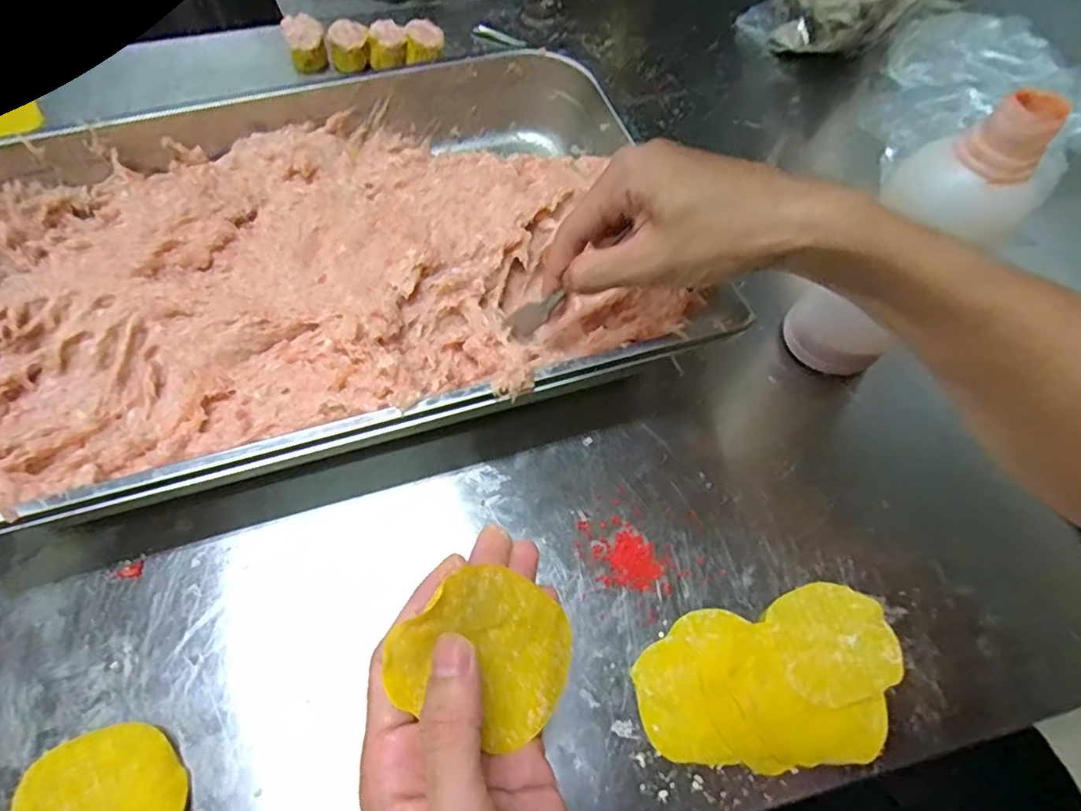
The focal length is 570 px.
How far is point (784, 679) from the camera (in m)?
0.333
